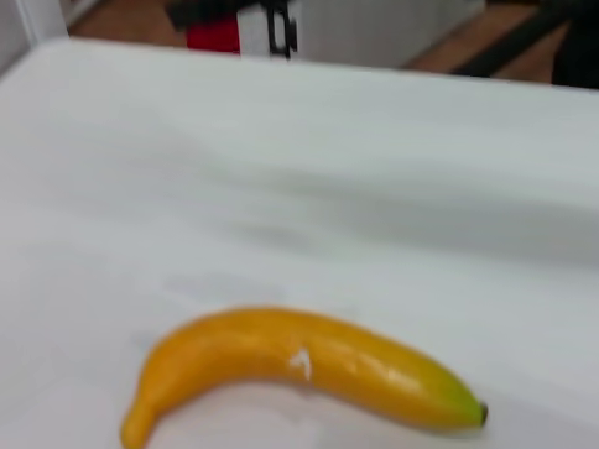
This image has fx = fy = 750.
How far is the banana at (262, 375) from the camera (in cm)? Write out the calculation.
True span ≈ 17.3 cm
Edges: (139, 385), (437, 363)
Span in the image = √((437 − 139)² + (385 − 363)²) = 299 px
Depth = focal length × true span ÷ span in the image = 750 × 17.3 ÷ 299 = 43.4 cm
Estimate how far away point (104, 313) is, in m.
0.53
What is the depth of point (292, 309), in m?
0.47
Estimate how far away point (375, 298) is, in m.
0.52
